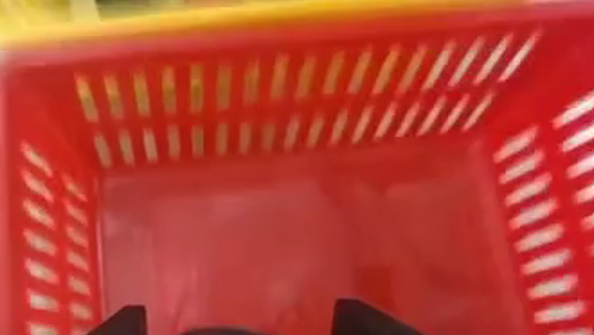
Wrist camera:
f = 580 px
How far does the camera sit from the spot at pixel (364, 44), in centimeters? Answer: Depth: 15.1 cm.
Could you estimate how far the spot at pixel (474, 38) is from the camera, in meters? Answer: Estimated at 0.159 m.
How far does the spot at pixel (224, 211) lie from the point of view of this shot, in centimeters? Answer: It's about 17.8 cm away.
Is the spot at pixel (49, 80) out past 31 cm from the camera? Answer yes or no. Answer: No.
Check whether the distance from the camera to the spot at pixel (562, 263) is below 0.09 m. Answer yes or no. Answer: No.
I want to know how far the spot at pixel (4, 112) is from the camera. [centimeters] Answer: Roughly 11.9 cm.
